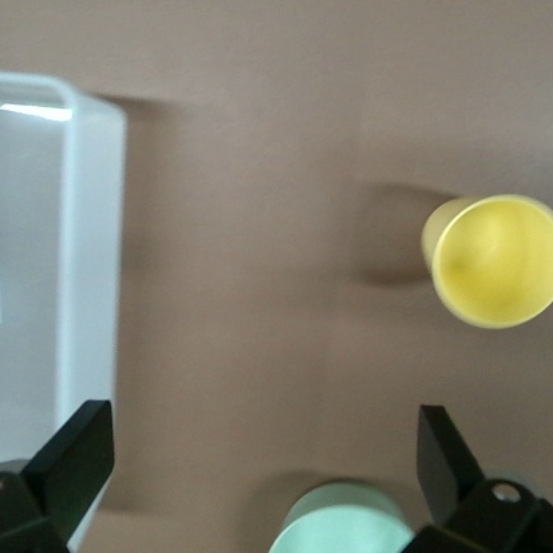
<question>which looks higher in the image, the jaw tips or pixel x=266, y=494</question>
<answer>the jaw tips</answer>
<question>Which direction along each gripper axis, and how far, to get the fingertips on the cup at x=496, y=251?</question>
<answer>5.9 inches to the right, 1.3 inches up, 8.3 inches forward</answer>
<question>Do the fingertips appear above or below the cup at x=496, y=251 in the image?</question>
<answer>below</answer>
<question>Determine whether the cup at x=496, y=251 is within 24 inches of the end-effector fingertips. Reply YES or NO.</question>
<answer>YES</answer>
